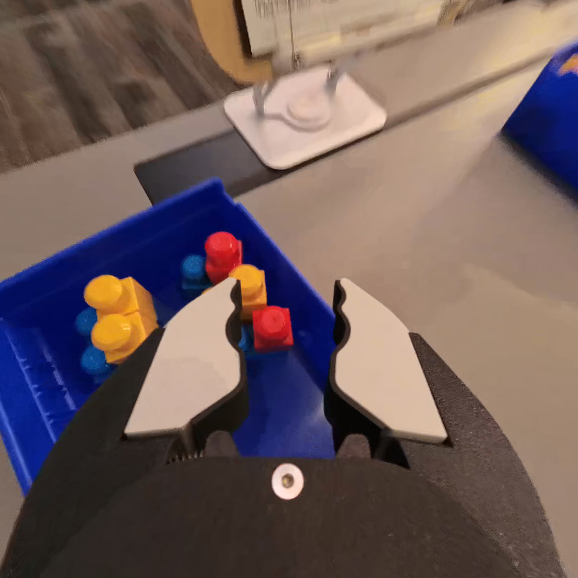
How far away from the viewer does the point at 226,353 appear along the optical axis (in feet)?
0.268

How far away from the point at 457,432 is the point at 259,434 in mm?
229

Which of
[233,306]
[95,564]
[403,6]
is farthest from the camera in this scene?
[403,6]

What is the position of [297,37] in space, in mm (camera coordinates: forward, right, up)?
(253, 8, 234)

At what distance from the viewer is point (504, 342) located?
0.993 feet

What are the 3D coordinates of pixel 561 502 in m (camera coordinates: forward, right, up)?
(0.244, 0.261, -0.206)

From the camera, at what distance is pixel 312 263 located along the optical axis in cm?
32.8

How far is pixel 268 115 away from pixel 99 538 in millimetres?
484

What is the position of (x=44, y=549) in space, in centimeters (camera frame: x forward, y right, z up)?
(4.2, -4.1, -4.3)

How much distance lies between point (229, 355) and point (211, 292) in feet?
0.127

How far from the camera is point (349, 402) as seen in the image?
67 millimetres

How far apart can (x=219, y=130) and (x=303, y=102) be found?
14.1cm

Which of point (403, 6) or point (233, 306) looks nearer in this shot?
point (233, 306)

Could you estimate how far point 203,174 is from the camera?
0.372 metres

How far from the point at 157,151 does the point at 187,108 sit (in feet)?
4.578

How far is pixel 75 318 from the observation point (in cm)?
24.8

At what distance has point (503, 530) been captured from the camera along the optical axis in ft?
0.149

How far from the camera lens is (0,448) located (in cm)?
23.6

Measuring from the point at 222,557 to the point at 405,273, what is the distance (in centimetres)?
33.6

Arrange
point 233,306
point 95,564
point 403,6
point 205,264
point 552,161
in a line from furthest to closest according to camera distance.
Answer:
point 552,161, point 403,6, point 205,264, point 233,306, point 95,564

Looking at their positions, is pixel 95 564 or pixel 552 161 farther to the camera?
pixel 552 161

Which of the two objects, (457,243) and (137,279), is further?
(457,243)

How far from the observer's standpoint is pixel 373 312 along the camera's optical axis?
0.102 metres
